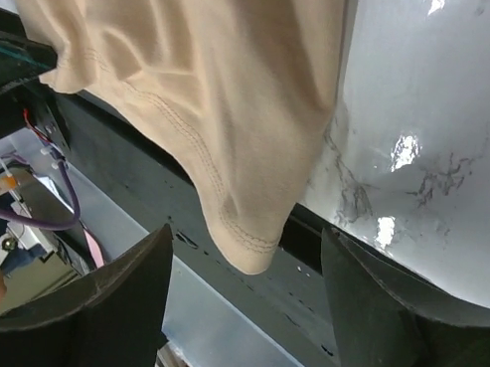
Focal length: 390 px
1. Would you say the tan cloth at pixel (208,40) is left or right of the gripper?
With respect to the fingers, the tan cloth at pixel (208,40) is located on the left.
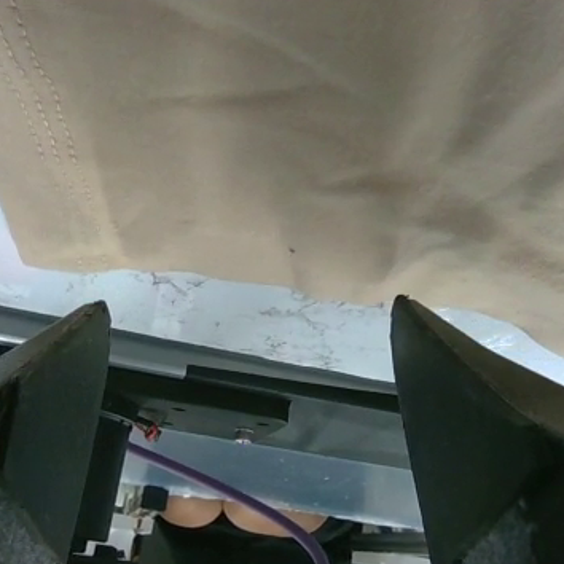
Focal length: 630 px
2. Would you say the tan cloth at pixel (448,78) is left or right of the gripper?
With respect to the fingers, the tan cloth at pixel (448,78) is located on the right.
